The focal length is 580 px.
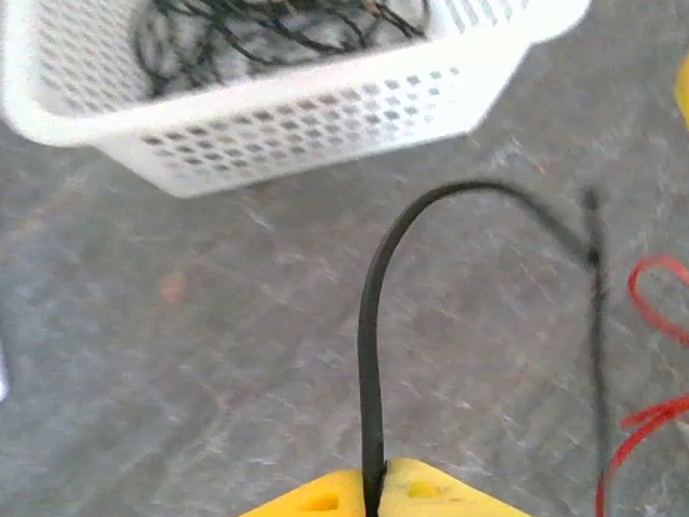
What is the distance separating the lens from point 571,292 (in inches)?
11.65

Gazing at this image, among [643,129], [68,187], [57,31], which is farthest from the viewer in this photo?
[68,187]

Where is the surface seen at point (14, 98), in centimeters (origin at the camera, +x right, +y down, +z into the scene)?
(-13.9, -6.7, 25.5)

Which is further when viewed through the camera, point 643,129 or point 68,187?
point 68,187

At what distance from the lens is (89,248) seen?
0.341 metres

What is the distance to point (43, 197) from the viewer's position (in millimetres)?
362

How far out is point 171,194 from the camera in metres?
0.334

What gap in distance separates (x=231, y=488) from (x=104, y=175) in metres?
0.208

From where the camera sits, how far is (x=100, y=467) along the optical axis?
279mm

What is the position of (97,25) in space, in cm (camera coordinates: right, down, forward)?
(-14.4, -13.5, 35.1)

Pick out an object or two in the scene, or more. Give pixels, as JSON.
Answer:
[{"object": "black wire", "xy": [369, 368]}]

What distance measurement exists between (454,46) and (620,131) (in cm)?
15.7

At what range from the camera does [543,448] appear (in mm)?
260

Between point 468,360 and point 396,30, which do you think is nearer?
point 468,360

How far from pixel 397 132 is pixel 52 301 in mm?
211

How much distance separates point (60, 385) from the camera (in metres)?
0.301

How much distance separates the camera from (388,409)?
277 mm

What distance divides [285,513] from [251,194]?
28.7 cm
